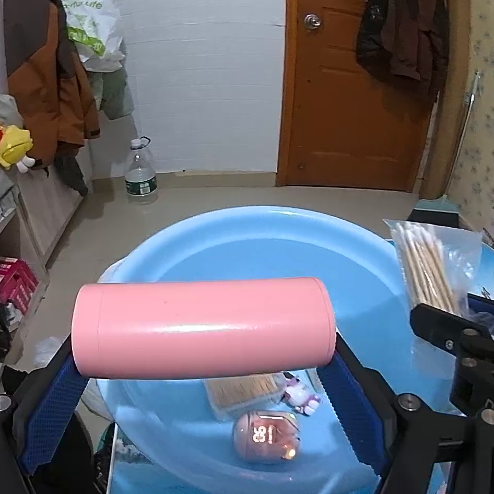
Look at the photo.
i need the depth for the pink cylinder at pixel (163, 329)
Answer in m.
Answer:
0.093 metres.
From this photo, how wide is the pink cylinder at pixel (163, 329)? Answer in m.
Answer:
0.031 metres.
